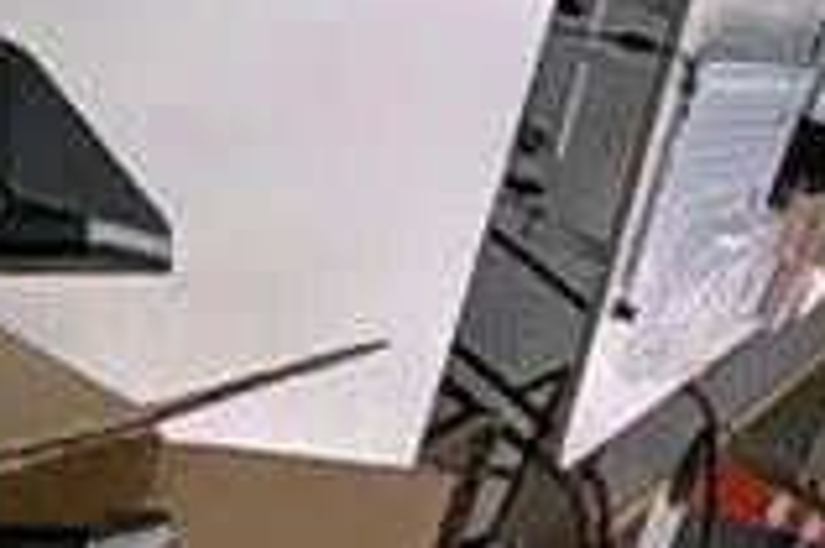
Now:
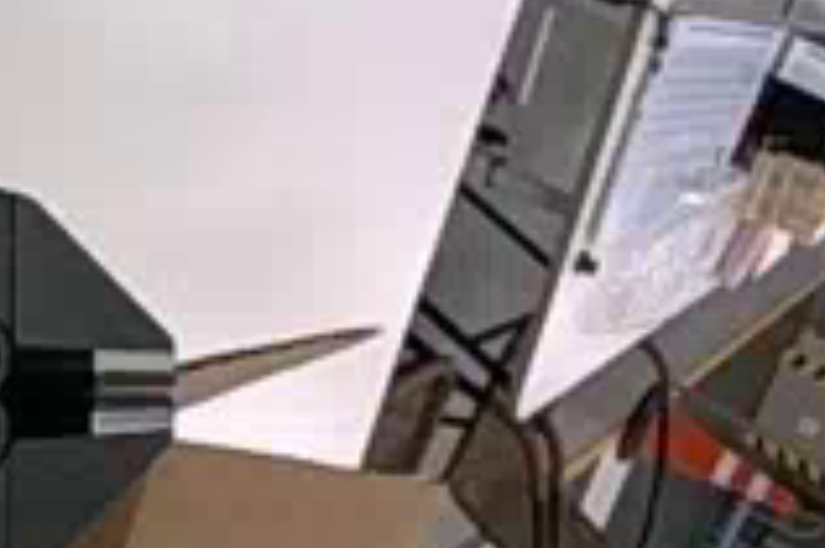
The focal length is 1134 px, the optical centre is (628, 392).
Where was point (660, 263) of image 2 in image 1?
[699, 307]
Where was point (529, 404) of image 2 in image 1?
[575, 452]
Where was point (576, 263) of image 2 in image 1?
[614, 311]
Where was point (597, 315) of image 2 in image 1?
[638, 362]
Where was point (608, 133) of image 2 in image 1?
[640, 180]
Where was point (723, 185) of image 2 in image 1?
[759, 227]
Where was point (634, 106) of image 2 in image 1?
[664, 153]
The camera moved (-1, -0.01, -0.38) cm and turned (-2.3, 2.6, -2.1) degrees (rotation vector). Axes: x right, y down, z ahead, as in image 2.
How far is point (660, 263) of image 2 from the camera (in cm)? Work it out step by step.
Match in image 1: (699, 307)
Lens distortion: small
Corrected for the turn = (699, 307) rotated by (2.3, -2.6, 2.1) degrees = (652, 263)
Parallax in x = 652 - 660 = -8 px, too small to triangulate
Depth by eye ≈ 136.6 cm
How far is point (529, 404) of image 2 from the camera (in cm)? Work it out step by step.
Match in image 1: (575, 452)
Lens distortion: small
Corrected for the turn = (575, 452) rotated by (2.3, -2.6, 2.1) degrees = (522, 404)
Parallax in x = 522 - 529 = -7 px, too small to triangulate
Depth by eye ≈ 123.0 cm
